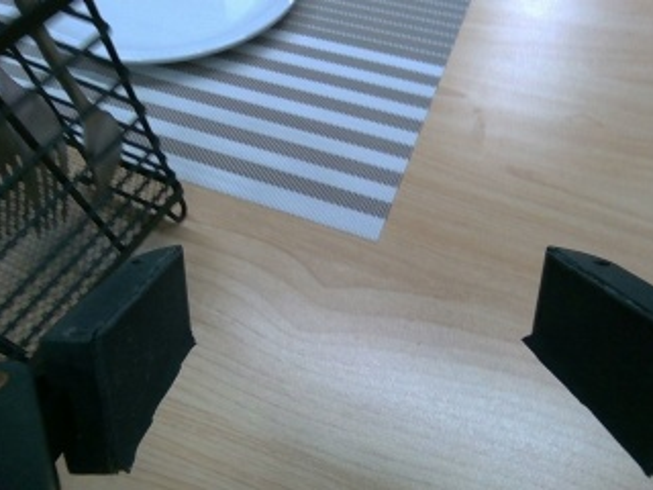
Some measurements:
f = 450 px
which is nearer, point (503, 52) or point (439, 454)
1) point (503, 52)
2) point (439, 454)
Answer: 2) point (439, 454)
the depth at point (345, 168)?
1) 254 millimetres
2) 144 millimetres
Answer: 1) 254 millimetres
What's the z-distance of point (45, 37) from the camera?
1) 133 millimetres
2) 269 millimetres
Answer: 1) 133 millimetres
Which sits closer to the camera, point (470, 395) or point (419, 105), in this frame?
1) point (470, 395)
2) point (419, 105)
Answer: 1) point (470, 395)
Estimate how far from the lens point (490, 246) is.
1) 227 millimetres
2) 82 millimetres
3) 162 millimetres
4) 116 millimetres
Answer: 1) 227 millimetres
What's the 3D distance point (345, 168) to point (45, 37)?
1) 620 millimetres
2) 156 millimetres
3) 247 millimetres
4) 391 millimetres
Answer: 2) 156 millimetres
